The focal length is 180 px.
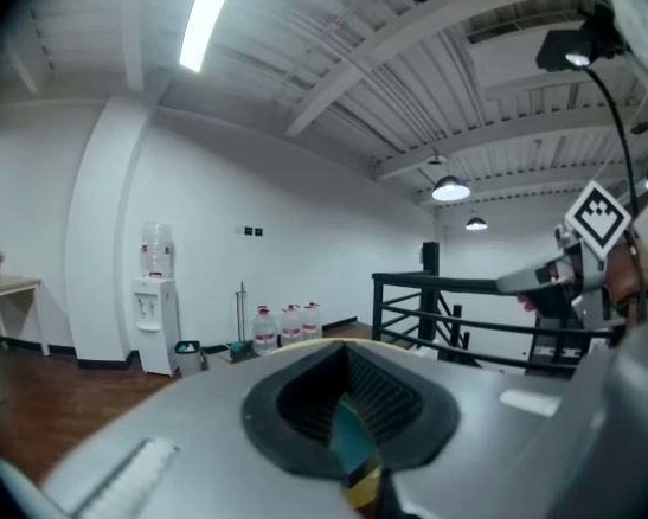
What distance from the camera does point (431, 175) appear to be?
329.2 centimetres

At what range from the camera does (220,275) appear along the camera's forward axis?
1.717 meters

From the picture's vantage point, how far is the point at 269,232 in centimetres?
203.2

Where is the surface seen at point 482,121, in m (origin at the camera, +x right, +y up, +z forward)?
(2.066, 1.859, 1.469)

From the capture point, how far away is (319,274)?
2456 mm

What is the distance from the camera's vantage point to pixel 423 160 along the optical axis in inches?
92.03

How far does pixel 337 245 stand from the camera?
2.643 metres

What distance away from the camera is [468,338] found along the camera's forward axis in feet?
12.035

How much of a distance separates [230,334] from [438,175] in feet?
15.308

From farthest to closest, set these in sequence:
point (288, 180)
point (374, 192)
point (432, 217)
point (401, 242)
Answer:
1. point (432, 217)
2. point (401, 242)
3. point (374, 192)
4. point (288, 180)

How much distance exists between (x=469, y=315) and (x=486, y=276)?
1315 mm

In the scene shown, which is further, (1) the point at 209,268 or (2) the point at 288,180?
(2) the point at 288,180

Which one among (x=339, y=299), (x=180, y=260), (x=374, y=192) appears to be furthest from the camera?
(x=374, y=192)

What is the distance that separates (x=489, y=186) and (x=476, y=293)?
13.170 feet

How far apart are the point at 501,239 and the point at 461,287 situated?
17.826 feet

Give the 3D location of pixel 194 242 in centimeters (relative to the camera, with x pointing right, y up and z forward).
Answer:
(-126.8, 16.6, 155.7)

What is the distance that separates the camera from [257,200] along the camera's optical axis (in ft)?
6.330

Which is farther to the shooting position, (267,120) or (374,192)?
(374,192)

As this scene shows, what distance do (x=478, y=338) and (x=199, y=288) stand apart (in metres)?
6.233

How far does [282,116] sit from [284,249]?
1.747m

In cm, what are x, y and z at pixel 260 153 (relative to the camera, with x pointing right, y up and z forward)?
(-77.2, 125.1, 188.6)

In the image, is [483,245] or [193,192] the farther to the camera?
[483,245]

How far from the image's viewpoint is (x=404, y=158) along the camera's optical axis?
2.605m
